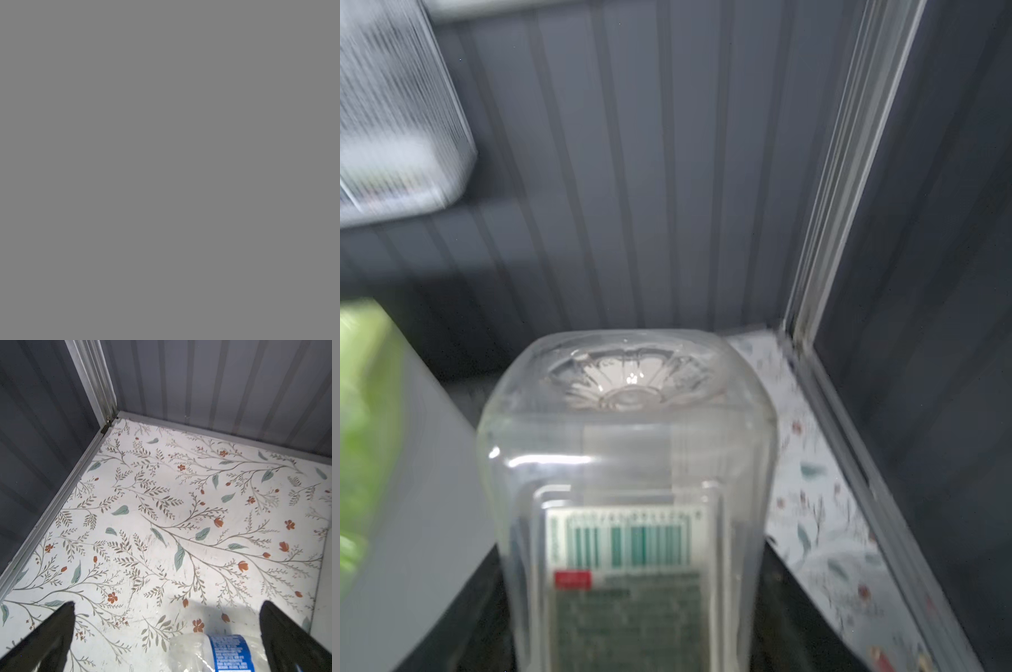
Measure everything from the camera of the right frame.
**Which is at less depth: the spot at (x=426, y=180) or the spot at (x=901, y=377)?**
spot at (x=426, y=180)

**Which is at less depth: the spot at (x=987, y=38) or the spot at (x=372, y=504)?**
spot at (x=372, y=504)

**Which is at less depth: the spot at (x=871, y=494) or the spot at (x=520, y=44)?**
spot at (x=520, y=44)

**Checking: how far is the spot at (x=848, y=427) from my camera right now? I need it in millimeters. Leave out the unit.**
570

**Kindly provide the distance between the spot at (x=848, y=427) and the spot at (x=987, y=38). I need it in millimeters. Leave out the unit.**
425

